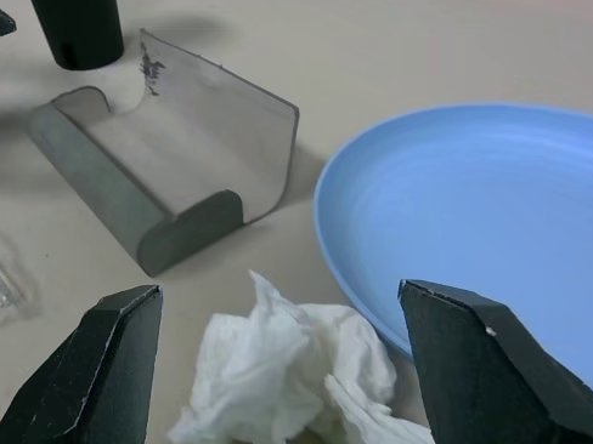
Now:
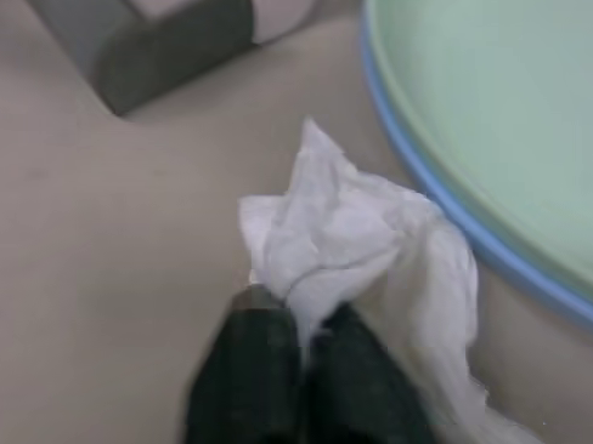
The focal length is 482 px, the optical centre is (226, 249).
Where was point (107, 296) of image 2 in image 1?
hidden
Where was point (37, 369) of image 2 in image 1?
hidden
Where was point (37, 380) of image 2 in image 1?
hidden
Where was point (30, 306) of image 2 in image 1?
hidden
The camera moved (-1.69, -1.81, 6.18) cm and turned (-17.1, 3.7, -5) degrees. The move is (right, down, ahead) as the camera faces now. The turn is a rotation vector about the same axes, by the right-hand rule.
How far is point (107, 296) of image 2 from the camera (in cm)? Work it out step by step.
In image 1: hidden, so can't triangulate
Depth ~ 12.6 cm
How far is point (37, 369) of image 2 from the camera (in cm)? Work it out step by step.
In image 1: hidden, so can't triangulate
Depth ~ 11.9 cm
